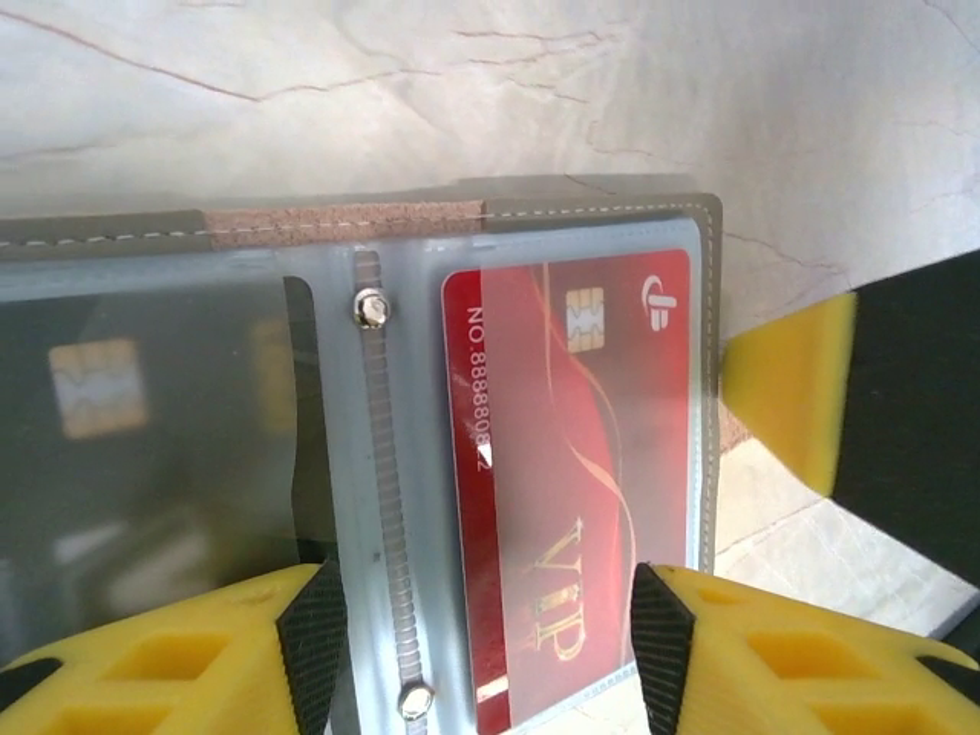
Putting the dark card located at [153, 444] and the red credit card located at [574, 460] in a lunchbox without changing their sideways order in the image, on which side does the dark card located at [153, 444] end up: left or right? left
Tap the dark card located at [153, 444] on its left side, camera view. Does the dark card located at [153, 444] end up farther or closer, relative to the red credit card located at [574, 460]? closer
